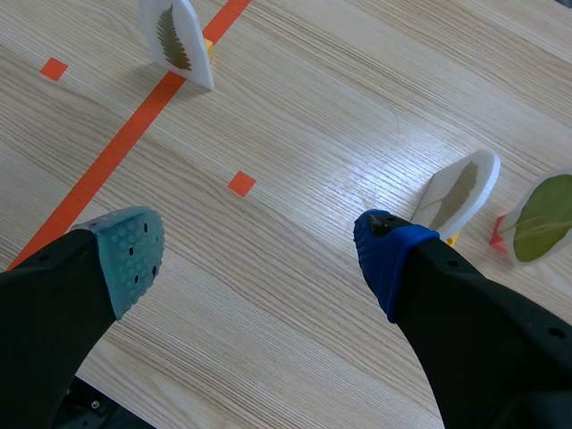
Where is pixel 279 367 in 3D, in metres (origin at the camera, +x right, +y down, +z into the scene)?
(-0.011, 0.133, 0.300)

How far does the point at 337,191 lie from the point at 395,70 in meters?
0.156

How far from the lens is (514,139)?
37.3 centimetres

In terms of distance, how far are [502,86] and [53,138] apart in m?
0.472

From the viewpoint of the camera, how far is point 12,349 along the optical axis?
0.222 feet

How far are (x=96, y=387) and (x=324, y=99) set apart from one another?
1.099 feet

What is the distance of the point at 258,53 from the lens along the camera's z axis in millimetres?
369

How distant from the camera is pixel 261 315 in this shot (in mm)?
308

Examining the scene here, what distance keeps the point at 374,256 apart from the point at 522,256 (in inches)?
10.03

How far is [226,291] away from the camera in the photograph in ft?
1.018

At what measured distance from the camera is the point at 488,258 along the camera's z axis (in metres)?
0.339

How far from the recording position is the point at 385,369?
307mm

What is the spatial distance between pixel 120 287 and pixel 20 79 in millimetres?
351

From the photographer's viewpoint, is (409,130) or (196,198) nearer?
(196,198)

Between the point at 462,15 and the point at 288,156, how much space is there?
0.907ft

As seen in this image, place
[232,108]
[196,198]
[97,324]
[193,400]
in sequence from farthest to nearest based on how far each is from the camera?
[232,108] > [196,198] > [193,400] > [97,324]

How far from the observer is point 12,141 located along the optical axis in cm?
32.3

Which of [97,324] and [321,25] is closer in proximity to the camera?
[97,324]

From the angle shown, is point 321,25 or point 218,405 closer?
point 218,405

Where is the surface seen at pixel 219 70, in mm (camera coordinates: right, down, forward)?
(-75, -148, 360)

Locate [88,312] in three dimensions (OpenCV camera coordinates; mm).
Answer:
(-54, 26, 91)

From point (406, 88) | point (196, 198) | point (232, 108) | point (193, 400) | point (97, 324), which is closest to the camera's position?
point (97, 324)

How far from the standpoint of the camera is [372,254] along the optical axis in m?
0.119
